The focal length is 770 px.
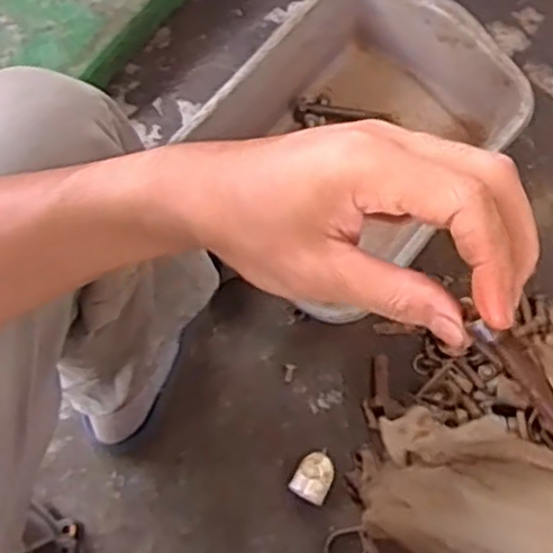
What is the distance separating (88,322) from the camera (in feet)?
1.504

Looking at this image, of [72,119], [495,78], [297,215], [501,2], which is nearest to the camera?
[297,215]

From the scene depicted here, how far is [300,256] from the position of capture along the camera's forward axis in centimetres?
27.1

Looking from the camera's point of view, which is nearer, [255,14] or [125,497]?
[125,497]

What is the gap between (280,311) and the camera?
0.829 metres

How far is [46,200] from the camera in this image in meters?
0.309

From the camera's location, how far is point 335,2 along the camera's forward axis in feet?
2.660

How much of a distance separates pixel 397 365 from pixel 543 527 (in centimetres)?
53.8

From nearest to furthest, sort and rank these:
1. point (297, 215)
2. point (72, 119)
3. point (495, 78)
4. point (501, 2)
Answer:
point (297, 215), point (72, 119), point (495, 78), point (501, 2)

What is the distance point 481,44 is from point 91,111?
487 millimetres

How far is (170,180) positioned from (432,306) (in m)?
0.110

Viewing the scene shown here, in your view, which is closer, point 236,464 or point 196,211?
point 196,211

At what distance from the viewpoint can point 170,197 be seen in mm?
292

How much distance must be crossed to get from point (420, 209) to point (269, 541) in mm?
609

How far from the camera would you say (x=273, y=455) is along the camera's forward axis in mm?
800

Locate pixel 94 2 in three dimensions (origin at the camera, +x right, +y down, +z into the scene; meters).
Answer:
(-0.207, -0.312, 0.863)

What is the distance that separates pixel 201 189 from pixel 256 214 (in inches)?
1.04

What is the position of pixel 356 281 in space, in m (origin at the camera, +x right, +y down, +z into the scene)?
(0.028, 0.002, 0.269)

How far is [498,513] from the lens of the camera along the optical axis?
30.8cm

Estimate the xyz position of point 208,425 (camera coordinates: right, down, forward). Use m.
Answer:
(-0.069, 0.151, 0.812)

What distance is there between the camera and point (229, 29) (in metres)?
0.933

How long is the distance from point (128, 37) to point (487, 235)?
748mm
